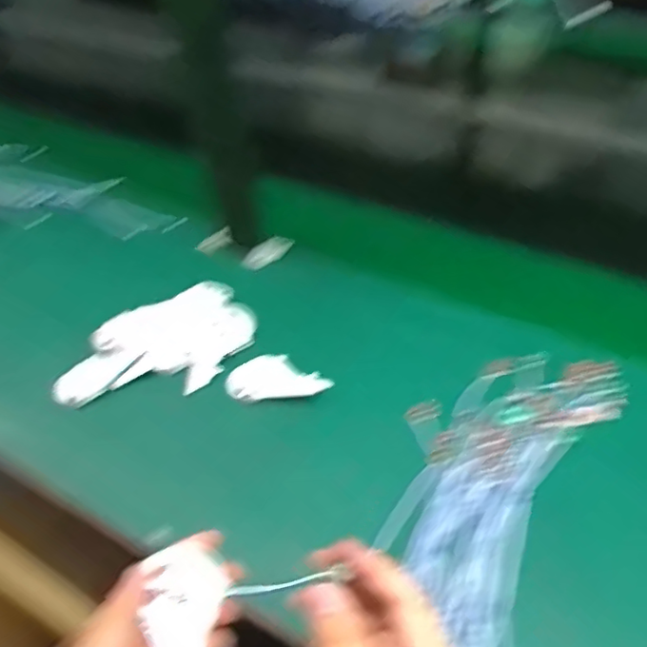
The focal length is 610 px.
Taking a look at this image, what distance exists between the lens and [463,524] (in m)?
0.515

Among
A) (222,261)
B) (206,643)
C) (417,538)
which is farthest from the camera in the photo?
(222,261)

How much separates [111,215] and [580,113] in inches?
59.15

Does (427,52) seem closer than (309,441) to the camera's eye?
No

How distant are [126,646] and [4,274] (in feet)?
2.201

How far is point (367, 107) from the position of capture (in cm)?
184.7

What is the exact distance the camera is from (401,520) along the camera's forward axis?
515 millimetres

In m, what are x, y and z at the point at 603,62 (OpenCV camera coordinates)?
(0.782, -0.729, 1.689)

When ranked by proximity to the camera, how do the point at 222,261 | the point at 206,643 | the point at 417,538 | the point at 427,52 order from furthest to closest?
the point at 427,52
the point at 222,261
the point at 417,538
the point at 206,643

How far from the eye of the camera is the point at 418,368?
2.850 ft

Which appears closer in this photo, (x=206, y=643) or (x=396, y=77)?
(x=206, y=643)

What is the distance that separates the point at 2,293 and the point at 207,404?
0.365m

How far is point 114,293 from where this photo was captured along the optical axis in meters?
0.945

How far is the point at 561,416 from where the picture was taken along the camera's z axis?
1.897 feet

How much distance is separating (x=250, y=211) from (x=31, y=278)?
1.155 feet

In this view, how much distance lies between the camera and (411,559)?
0.499 metres

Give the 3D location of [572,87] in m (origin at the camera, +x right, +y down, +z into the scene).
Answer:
(0.726, -0.690, 1.767)

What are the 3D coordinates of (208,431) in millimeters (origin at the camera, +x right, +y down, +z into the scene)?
(-201, 189, 1061)

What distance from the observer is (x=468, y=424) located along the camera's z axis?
1.903ft

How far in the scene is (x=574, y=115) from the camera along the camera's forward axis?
181.1 centimetres

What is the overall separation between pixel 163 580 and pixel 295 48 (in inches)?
55.50

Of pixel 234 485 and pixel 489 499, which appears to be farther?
pixel 234 485

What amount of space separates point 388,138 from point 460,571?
171.1cm
